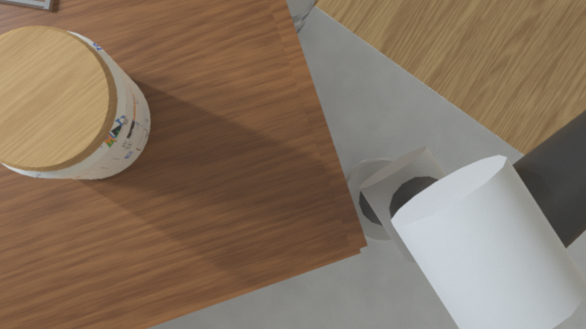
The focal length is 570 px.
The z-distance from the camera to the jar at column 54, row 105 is 29.1 cm.
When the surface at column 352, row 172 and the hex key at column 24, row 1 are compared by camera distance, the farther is the surface at column 352, row 172.
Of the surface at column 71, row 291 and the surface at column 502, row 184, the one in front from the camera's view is the surface at column 502, row 184.
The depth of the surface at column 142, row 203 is 41.7 cm.
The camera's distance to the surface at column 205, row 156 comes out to 42.3 cm.
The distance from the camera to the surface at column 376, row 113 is 77.8 cm.
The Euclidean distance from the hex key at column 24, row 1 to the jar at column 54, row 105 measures 16.2 cm.
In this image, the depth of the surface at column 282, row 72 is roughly 43.2 cm.
